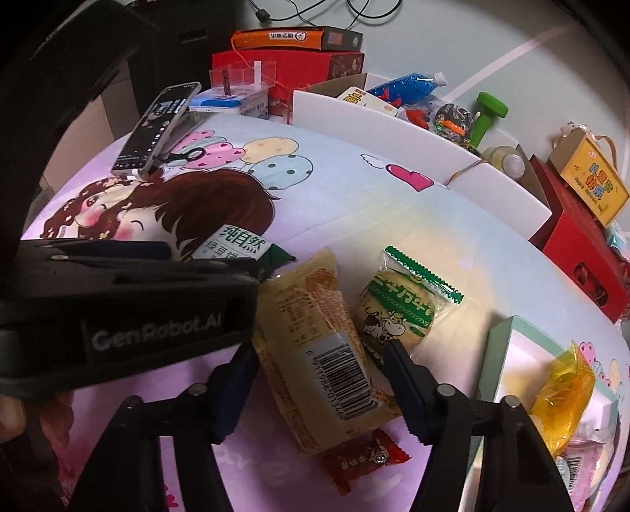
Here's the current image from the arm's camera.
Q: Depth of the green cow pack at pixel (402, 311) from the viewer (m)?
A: Estimated at 0.135 meters.
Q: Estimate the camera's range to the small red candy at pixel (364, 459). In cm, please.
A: It's about 9.6 centimeters away.
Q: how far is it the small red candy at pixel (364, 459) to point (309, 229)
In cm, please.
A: 15.7 centimeters
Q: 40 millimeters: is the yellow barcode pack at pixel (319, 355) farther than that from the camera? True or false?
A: True
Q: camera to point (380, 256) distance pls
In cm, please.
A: Its depth is about 17.5 centimeters.
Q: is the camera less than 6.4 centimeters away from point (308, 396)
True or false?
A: False
